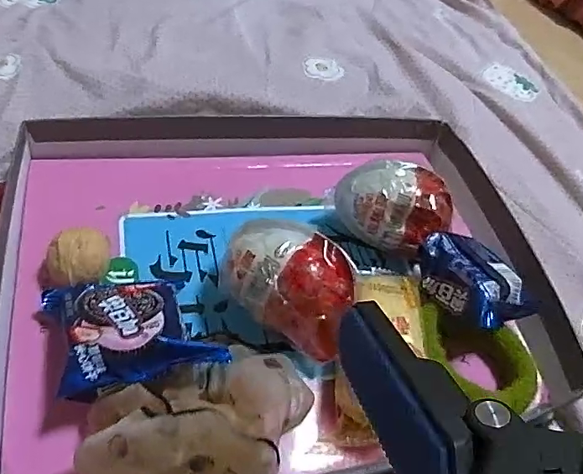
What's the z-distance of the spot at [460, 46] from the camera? 547 mm
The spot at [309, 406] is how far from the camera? 208 mm
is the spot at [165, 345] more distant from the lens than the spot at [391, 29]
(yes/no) no
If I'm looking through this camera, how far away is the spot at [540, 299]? 299 mm
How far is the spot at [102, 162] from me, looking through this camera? 313 mm
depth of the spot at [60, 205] 284 mm
